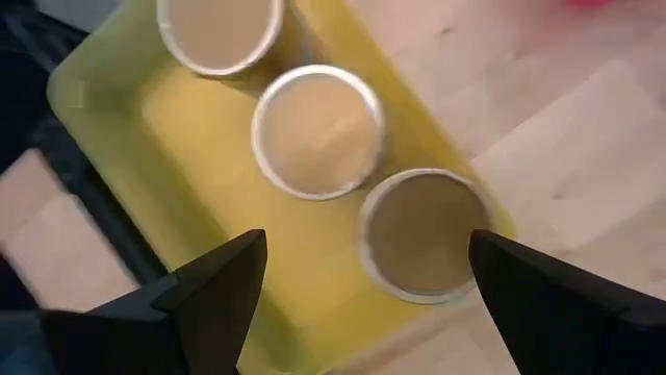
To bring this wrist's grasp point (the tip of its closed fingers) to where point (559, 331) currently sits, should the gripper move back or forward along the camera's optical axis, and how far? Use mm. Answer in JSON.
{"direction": "back", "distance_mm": 40}

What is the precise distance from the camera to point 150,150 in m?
0.268

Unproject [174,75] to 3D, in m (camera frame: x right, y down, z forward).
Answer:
(-0.130, -0.093, 0.269)

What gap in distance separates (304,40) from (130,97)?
0.179m

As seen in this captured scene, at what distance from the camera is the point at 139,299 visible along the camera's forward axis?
0.063 m

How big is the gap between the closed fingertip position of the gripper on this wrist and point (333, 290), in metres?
0.168

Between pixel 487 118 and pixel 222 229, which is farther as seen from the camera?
pixel 222 229

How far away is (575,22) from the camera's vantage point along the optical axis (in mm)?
221

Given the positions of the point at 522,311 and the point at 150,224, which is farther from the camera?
the point at 150,224

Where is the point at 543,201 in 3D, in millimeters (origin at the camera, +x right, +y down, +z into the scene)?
(145, 7, 234)

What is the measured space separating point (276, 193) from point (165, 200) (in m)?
0.082

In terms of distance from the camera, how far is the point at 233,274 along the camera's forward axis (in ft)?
0.273

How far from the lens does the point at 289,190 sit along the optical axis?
14.6cm

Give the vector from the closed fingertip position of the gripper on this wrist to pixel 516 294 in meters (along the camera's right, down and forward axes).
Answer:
(0.035, 0.006, -0.027)

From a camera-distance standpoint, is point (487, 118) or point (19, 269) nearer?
point (487, 118)

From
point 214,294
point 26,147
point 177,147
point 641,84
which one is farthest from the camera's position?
point 26,147

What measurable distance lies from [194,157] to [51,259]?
176mm

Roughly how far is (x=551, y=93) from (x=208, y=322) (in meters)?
0.251

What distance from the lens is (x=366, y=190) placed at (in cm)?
25.5

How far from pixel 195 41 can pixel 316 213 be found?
150 mm

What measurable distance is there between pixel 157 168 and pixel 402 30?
0.211 metres

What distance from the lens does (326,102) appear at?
14.1cm

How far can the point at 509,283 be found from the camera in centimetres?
8.5

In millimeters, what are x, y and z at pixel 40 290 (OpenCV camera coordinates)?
(-278, 93, 314)

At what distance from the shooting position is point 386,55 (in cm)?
24.2

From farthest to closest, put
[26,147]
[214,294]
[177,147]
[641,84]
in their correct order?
1. [26,147]
2. [177,147]
3. [641,84]
4. [214,294]

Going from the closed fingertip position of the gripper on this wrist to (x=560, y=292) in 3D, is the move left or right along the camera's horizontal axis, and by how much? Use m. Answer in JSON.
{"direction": "right", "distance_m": 0.036}
